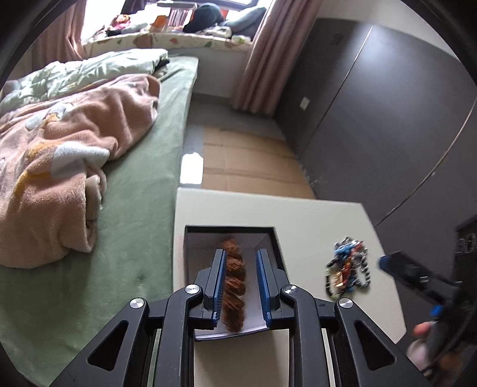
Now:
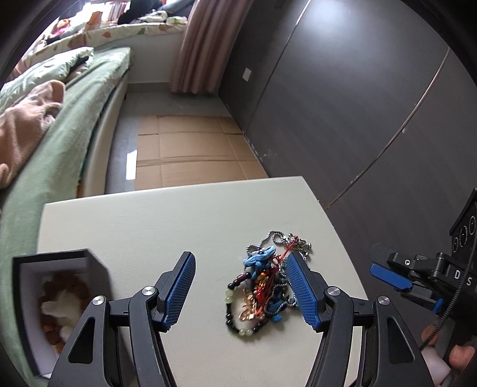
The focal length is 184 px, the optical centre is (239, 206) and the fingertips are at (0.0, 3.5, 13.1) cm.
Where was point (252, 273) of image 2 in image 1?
[342, 257]
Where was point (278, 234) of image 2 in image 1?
[349, 239]
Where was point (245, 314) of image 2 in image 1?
[336, 283]
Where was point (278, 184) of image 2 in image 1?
[338, 207]
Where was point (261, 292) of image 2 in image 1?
[347, 269]
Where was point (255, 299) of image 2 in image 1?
[342, 274]
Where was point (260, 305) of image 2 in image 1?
[345, 278]
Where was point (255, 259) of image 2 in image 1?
[345, 248]
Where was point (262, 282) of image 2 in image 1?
[348, 263]
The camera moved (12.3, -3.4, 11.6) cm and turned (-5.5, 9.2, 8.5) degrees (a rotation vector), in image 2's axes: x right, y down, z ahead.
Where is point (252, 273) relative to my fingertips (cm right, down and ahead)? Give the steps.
Same point in image 1: (342, 257)
Lens distortion: too large to triangulate
Depth ≈ 18.4 cm
Right of the camera ≈ 1.3 cm
Down from the camera ≈ 7.0 cm
From the fingertips = (right, down, depth) - fingertips = (1.3, 7.0, 18.4) - (0.0, 3.5, 13.1) = (1.3, 3.5, 5.3) cm
If I closed now, would that point be between the fingertips? no
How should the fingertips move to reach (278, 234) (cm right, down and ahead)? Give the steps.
Same point in image 1: (349, 239)
Lens distortion: too large to triangulate
Depth ≈ 24.2 cm
Right of the camera = (x - centre x) × depth / focal length = (278 - 239) × 24.2 / 184 = 5.1 cm
Down from the camera = (y - centre y) × depth / focal length = (234 - 206) × 24.2 / 184 = 3.7 cm
From the fingertips = (right, down, depth) - fingertips = (5.1, 3.7, 24.2) - (0.0, 3.5, 13.1) = (5.1, 0.2, 11.1) cm
If I closed now, would that point be between the fingertips? no
